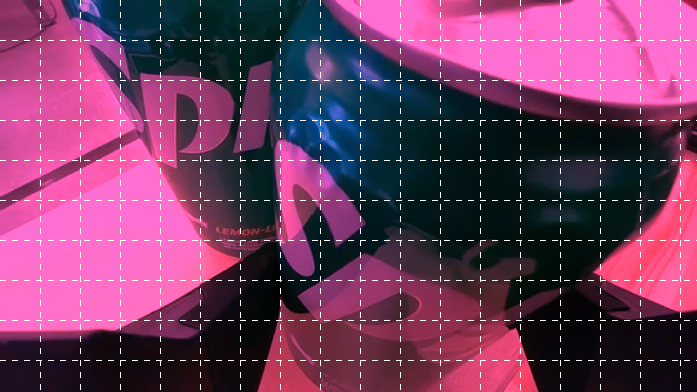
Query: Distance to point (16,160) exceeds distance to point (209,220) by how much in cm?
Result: Point (16,160) sits 132.1 centimeters further back.
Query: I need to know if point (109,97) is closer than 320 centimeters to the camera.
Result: yep
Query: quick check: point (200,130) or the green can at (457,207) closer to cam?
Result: The closer one is the green can at (457,207).
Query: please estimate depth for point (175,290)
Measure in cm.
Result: Close to 14.6 centimeters.
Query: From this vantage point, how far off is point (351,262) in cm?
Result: 6.8 centimeters.
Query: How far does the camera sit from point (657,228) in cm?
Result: The camera is 35.6 centimeters from point (657,228).
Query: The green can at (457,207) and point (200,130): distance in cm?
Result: I get 6.8 centimeters.
